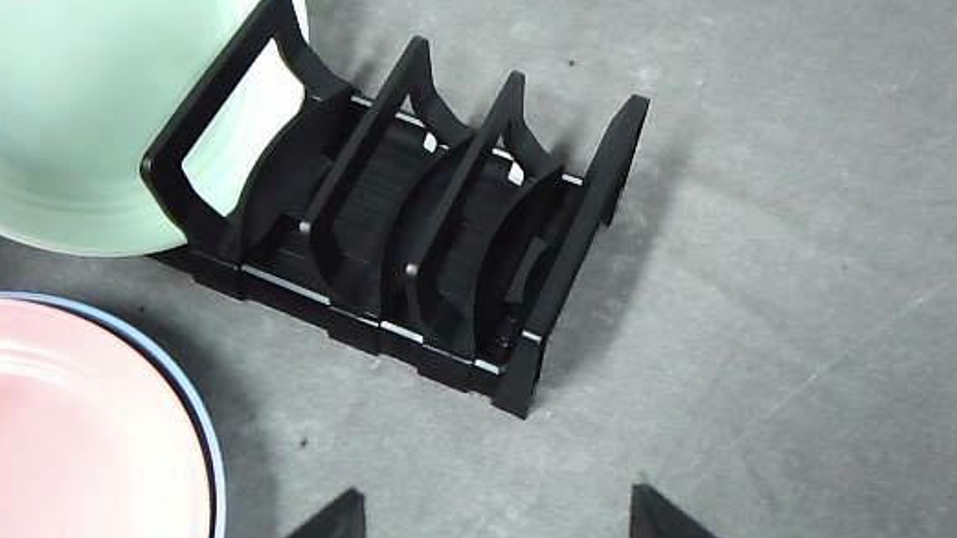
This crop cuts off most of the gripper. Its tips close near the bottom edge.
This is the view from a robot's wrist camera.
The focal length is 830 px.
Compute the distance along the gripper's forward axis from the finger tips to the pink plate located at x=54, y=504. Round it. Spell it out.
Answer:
seventeen centimetres
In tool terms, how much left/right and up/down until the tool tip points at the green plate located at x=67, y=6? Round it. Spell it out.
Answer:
seventeen centimetres left and seven centimetres up
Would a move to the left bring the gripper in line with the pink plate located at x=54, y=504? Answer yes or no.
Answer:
yes
